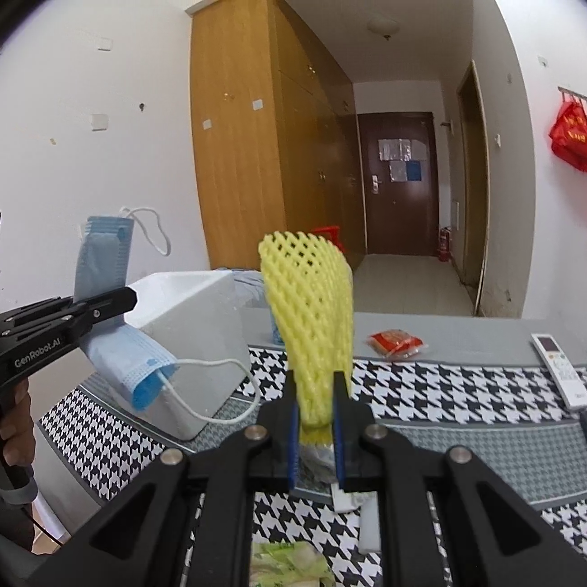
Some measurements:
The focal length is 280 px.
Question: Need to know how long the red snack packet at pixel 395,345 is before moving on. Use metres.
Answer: 0.081 metres

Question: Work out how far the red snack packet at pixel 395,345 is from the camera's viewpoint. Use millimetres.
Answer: 405 millimetres

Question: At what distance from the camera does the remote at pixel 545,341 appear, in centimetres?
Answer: 35.2 centimetres

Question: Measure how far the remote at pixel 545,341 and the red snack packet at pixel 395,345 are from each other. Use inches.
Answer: 11.1 inches

